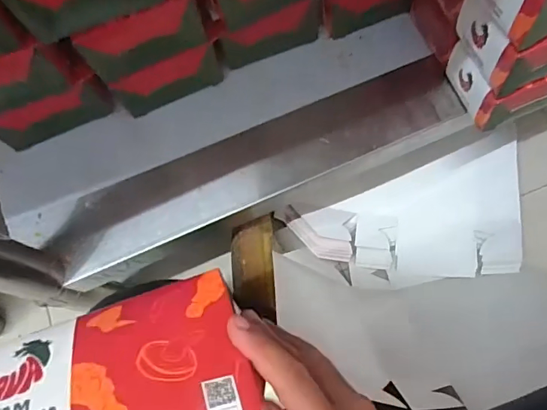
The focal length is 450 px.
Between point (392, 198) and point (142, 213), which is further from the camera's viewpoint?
point (392, 198)

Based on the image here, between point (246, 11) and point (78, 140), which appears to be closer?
point (246, 11)

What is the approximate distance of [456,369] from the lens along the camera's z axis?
43.9 cm

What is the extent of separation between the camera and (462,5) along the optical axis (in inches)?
16.43

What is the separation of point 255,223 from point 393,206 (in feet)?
0.676

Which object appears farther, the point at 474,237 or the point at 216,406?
the point at 474,237

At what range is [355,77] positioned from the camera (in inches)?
21.31

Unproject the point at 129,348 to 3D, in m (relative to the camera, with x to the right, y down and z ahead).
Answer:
(-0.084, 0.087, 0.282)

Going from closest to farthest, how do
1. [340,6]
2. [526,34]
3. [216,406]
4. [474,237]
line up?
1. [216,406]
2. [526,34]
3. [340,6]
4. [474,237]

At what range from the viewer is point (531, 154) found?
0.682m

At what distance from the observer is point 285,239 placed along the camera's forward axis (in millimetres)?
659

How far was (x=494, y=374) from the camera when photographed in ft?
1.366

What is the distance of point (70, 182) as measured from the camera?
527mm

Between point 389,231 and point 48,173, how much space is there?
426mm

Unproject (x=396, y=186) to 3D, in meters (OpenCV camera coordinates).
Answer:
(0.182, -0.027, 0.650)

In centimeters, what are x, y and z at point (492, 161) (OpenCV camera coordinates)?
(31.6, -6.3, 62.0)

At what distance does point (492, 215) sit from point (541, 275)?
10.4cm

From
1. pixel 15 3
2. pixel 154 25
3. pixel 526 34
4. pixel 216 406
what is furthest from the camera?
pixel 154 25

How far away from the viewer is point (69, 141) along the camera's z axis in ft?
1.760

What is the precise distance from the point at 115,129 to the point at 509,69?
1.362ft

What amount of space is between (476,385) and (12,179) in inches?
20.64

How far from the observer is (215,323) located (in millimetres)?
294

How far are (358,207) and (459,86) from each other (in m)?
0.226
